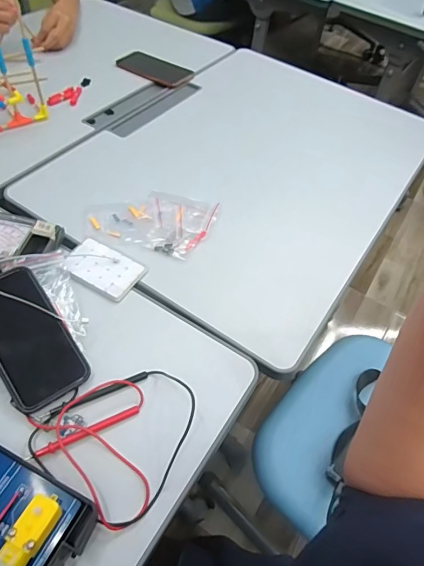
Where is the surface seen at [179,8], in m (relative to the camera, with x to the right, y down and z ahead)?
(-0.128, -1.074, 1.634)

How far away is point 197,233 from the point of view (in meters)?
0.590

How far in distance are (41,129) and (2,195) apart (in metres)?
0.176

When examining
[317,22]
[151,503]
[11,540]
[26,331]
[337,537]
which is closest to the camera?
[337,537]

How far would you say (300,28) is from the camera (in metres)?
1.810

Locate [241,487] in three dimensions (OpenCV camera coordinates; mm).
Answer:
(69, 474, 967)

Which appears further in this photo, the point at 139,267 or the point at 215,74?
the point at 215,74

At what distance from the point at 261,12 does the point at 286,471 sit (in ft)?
4.491

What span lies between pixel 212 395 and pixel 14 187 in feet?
1.416

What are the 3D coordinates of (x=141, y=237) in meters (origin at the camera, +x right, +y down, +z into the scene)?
(-0.099, -0.063, 0.580)

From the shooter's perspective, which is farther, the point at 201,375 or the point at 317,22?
the point at 317,22

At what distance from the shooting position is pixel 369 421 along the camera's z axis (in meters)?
0.324

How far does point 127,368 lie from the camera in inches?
18.76

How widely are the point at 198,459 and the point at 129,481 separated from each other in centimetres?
6.9

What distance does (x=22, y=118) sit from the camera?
0.718 m

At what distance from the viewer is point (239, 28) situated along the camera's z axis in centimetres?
176.7

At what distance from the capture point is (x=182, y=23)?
5.665 feet

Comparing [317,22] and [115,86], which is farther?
[317,22]

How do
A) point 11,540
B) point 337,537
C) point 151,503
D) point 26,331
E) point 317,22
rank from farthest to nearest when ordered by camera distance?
point 317,22 → point 26,331 → point 151,503 → point 11,540 → point 337,537

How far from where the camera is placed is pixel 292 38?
1844 millimetres

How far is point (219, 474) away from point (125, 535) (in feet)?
2.130

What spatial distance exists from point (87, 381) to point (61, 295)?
104mm

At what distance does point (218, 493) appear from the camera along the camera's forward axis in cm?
92.9
